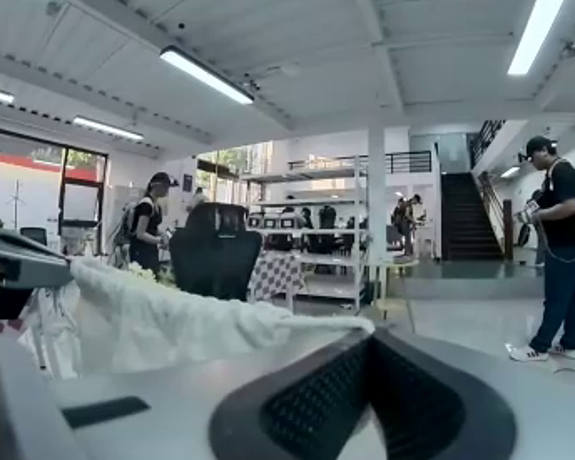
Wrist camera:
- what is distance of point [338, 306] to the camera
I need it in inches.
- Approximately 126.8in.
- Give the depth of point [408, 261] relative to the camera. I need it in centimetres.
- Point [408, 261] sits about 217.8cm away.
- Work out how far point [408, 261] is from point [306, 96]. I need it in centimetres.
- Approximately 261.5cm.
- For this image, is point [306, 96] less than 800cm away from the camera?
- yes
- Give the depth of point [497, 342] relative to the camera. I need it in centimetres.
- About 161.2cm from the camera.
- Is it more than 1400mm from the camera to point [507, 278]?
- yes
